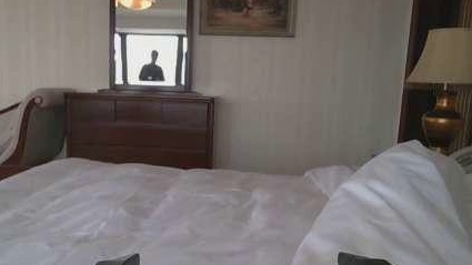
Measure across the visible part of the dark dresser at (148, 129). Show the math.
True size ~ 113.0 cm
Edges: (67, 126), (212, 132)
Size in the image = sqrt((212 - 67)**2 + (132 - 126)**2) = 145 px
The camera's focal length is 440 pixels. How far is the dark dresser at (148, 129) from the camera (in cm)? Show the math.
Depth = focal length * true size / size in the image = 440 * 113.0 / 145 = 342.9 cm
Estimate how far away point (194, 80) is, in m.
3.750
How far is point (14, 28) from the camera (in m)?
3.747
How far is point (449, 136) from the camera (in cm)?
240.3
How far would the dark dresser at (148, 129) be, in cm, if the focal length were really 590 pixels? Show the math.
Depth = focal length * true size / size in the image = 590 * 113.0 / 145 = 459.8 cm
